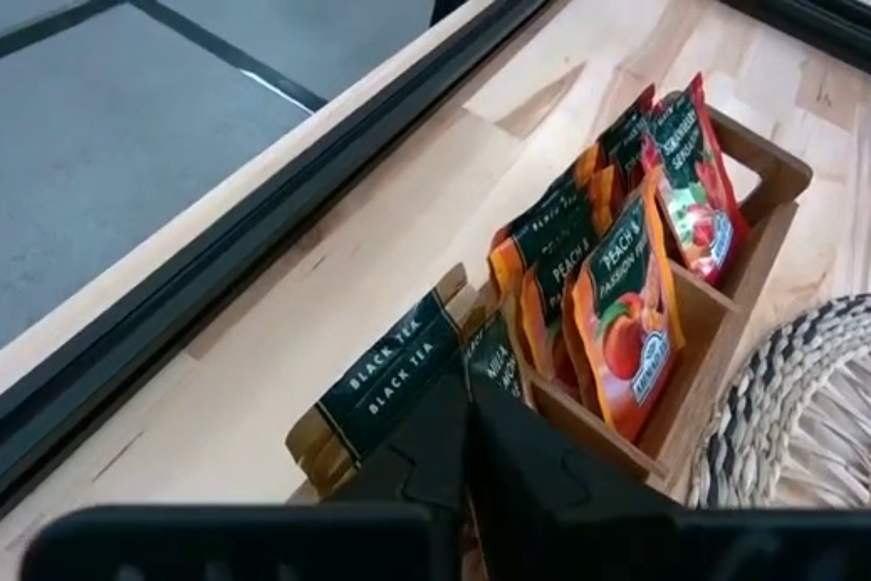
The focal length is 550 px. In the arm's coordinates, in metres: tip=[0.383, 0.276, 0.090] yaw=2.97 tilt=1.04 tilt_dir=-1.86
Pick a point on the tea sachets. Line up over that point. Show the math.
Tea sachets: at (625, 328)
Where the gripper would land: (401, 533)
Error right in the picture ~ 0.061 m
Error up in the picture ~ 0.049 m
Picture right, in the arm's axes = (cos(yaw), sin(yaw)) = (cos(2.97), sin(2.97)) = (-0.985, 0.171)
Picture up, in the arm's axes = (-sin(yaw), cos(yaw)) = (-0.171, -0.985)
Move = error right * picture right + error up * picture up = 0.061 * (-0.985, 0.171) + 0.049 * (-0.171, -0.985) = (-0.068, -0.038) m
New position = tip + move = (0.383, 0.276) + (-0.068, -0.038) = (0.315, 0.238) m
Distance to move = sqrt((-0.068)**2 + (-0.038)**2) = 0.078 m
Already lined up (within 0.02 m)? 0.078 >= 0.02, so no
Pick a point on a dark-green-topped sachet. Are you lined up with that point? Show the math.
Dark-green-topped sachet: at (401, 373)
Where the gripper would land: (401, 533)
Error right in the picture ~ -0.011 m
Error up in the picture ~ 0.017 m
Picture right, in the arm's axes = (cos(yaw), sin(yaw)) = (cos(2.97), sin(2.97)) = (-0.985, 0.171)
Picture up, in the arm's axes = (-sin(yaw), cos(yaw)) = (-0.171, -0.985)
Move = error right * picture right + error up * picture up = -0.011 * (-0.985, 0.171) + 0.017 * (-0.171, -0.985) = (0.008, -0.019) m
New position = tip + move = (0.383, 0.276) + (0.008, -0.019) = (0.391, 0.257) m
Distance to move = sqrt(0.008**2 + (-0.019)**2) = 0.021 m
Lined up (within 0.02 m)? 0.021 >= 0.02, so no
